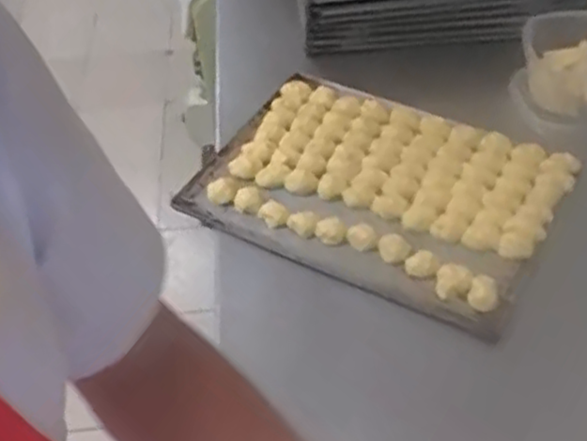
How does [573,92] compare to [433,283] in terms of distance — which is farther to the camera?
[573,92]

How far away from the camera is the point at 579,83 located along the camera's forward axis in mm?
1067

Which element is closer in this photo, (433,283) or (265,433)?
(265,433)

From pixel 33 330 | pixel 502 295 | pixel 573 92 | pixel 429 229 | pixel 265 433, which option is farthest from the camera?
pixel 573 92

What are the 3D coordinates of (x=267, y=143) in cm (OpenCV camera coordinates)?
(-3.7, -10.8, 104.2)

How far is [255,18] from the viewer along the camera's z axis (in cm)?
152.4

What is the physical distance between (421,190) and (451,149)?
81mm

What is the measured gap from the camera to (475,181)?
96.5 cm

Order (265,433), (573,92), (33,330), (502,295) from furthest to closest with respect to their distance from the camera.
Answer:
(573,92) > (502,295) > (265,433) > (33,330)

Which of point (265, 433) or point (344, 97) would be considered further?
point (344, 97)

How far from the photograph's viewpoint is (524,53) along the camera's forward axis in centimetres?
108.6

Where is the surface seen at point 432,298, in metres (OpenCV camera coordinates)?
(0.157, 0.088, 0.841)

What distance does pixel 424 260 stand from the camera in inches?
34.55

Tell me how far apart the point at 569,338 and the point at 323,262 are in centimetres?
31.1

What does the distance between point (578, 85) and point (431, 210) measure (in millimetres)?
327

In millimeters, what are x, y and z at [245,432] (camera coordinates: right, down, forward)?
(-32, 140, 493)

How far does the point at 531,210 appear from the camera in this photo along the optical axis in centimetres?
92.1

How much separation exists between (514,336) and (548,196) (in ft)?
0.590

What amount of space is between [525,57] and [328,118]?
0.300 m

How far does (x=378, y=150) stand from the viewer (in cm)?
104.7

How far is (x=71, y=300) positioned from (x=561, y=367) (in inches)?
28.36

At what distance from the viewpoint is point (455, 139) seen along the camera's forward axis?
1.021m

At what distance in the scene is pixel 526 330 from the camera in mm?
931
